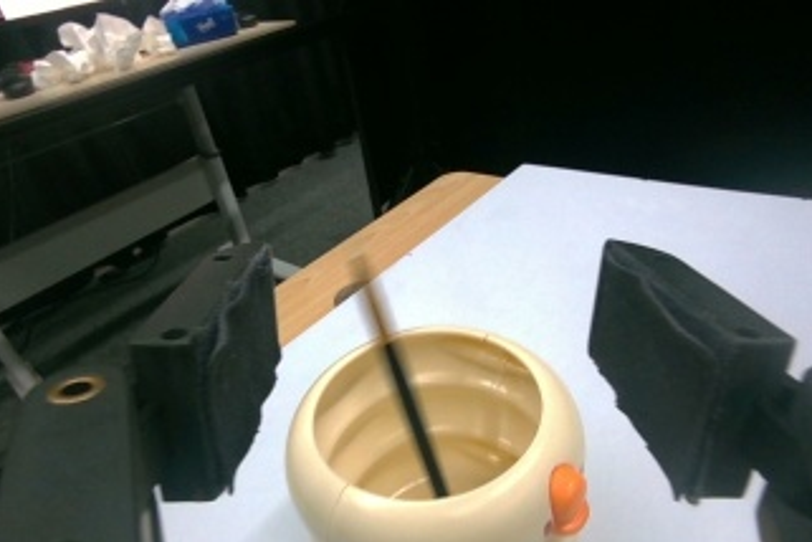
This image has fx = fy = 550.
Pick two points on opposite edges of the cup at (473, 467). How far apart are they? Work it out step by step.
Actual size ≈ 9.5 cm
Edges: (287, 467), (580, 467)
Size in pixels = 580 − 287 = 293 px
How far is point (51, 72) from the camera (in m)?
1.079
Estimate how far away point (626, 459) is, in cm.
27.4
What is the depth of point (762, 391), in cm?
7.4
